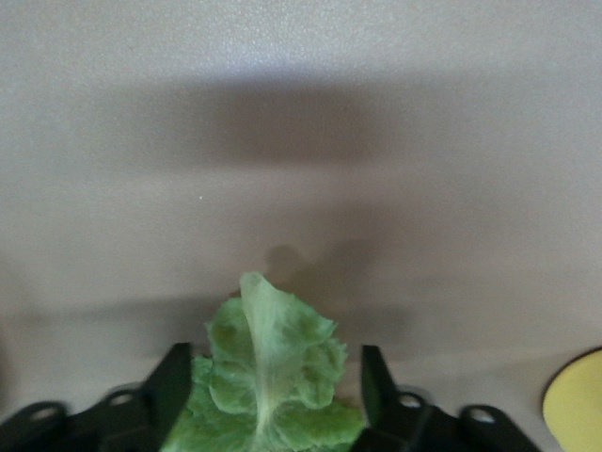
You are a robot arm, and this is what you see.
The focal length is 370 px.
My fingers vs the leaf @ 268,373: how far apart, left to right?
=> left 0.4 cm
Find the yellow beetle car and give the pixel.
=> I can't see the yellow beetle car here.
